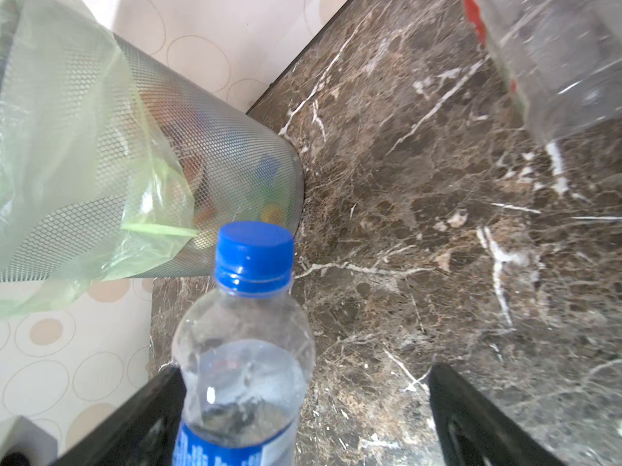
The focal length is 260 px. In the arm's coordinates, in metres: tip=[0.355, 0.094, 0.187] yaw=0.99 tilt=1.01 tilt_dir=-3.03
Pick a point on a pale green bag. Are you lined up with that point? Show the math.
Pale green bag: at (54, 161)
Spot straight below the gripper: (308, 378)
Error right in the picture ≈ -0.142 m
Error up in the picture ≈ 0.105 m
Picture right, in the arm's axes = (cos(yaw), sin(yaw)) = (cos(0.99), sin(0.99)) = (0.549, 0.836)
Picture up, in the arm's axes = (-sin(yaw), cos(yaw)) = (-0.836, 0.549)
Move = error right * picture right + error up * picture up = -0.142 * (0.549, 0.836) + 0.105 * (-0.836, 0.549) = (-0.166, -0.061) m
Target = tip + move = (0.355, 0.094) + (-0.166, -0.061) = (0.189, 0.033) m
Distance to move = sqrt((-0.166)^2 + (-0.061)^2) = 0.177 m
Lined up (within 0.02 m)? 0.177 >= 0.02, so no
